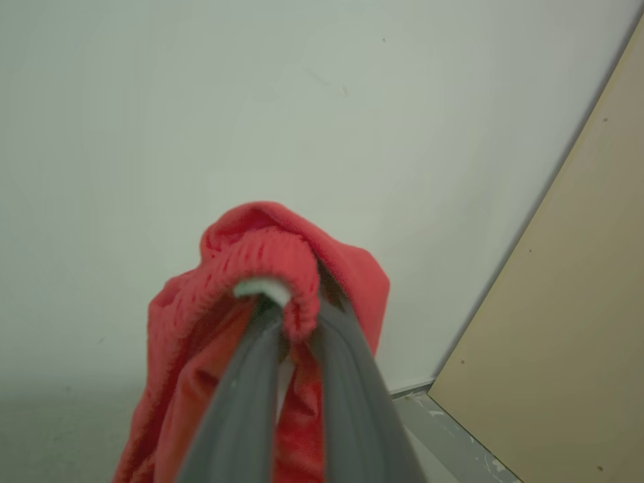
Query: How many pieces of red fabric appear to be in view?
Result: There appears to be one piece of red fabric.
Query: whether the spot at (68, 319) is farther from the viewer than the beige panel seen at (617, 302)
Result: Nope.
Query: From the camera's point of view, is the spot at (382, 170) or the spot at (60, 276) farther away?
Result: The spot at (382, 170).
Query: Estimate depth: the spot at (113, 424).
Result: 362mm.
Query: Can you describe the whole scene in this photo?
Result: A bunched-up piece of red fabric with a ribbed band hangs near the blurry grey fingers of a gripper. Behind it is a plain pale surface, with a tan panel running along the right side.
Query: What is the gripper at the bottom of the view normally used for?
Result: It is used for grasping and holding objects.
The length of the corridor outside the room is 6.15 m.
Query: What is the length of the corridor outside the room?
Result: The corridor outside the room is 6.15 m long.
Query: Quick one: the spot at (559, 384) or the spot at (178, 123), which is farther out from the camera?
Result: The spot at (559, 384).
